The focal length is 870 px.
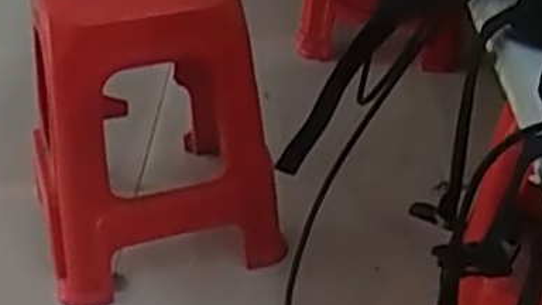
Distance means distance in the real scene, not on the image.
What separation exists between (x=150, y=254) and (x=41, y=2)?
1.460ft

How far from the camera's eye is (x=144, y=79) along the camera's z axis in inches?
62.69

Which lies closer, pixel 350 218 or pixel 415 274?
pixel 415 274

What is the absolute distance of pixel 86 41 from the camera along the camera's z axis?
121.6 centimetres

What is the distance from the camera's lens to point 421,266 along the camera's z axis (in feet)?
4.627

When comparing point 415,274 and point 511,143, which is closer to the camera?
point 511,143

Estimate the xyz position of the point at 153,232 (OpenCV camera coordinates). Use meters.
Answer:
(-0.181, 0.122, 1.342)

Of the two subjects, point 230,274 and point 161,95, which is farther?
point 161,95

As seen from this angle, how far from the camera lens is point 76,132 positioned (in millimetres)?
1285

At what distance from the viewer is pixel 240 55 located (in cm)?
132.1

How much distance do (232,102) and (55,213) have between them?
32.8 cm

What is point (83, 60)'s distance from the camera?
123.6cm

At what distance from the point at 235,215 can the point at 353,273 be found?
246 millimetres

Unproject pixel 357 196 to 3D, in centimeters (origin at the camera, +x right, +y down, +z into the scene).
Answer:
(16.1, 8.3, 161.7)

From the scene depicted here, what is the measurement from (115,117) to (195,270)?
0.388 meters

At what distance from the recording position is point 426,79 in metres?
2.040

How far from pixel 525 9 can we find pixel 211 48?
68.5 centimetres

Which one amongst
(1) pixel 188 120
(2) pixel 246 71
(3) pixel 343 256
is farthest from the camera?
(1) pixel 188 120

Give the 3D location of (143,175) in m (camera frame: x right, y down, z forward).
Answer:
(-0.247, 0.045, 1.690)

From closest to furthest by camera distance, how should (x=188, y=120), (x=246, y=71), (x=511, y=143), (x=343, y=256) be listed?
1. (x=511, y=143)
2. (x=246, y=71)
3. (x=343, y=256)
4. (x=188, y=120)

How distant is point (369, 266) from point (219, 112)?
0.359 m

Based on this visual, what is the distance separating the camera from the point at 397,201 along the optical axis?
165.6cm

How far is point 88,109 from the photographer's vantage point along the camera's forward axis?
50.16 inches
